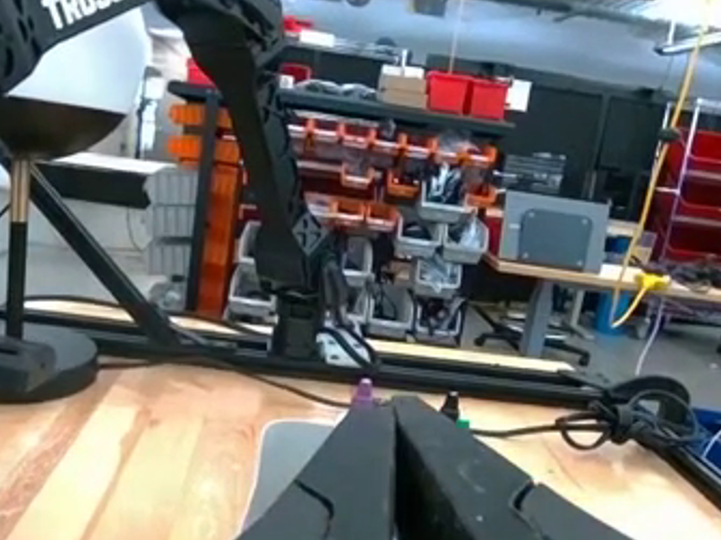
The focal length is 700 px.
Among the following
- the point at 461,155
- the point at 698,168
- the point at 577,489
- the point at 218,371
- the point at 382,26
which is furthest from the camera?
the point at 382,26

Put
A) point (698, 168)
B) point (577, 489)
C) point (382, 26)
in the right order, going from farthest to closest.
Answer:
1. point (382, 26)
2. point (698, 168)
3. point (577, 489)

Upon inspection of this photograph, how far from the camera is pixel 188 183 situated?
259.7cm

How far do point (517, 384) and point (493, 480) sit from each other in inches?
29.19

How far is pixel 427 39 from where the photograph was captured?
4930 mm

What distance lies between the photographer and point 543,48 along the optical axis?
4.89 metres

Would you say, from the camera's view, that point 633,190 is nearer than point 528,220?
No

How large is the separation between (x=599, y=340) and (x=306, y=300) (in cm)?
320.5

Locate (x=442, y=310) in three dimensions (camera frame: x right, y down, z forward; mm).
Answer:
(266, 137, 2318)

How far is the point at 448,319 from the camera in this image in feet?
7.63

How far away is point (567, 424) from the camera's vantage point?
674 millimetres

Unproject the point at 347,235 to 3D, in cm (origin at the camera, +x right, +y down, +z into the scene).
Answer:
(-4.5, -11.0, 229.3)

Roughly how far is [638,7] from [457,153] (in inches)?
128.72

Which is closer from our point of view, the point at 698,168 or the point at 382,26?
the point at 698,168

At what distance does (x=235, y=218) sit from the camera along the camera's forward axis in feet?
8.16

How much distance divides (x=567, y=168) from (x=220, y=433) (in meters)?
3.54

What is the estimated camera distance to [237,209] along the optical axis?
247.8 cm

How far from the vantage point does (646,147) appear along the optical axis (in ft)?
12.62

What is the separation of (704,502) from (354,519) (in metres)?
0.63

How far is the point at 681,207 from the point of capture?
11.956 feet

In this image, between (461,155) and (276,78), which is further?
(461,155)

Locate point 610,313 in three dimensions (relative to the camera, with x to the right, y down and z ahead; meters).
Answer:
(1.254, 0.221, 3.585)

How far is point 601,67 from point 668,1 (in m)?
0.56
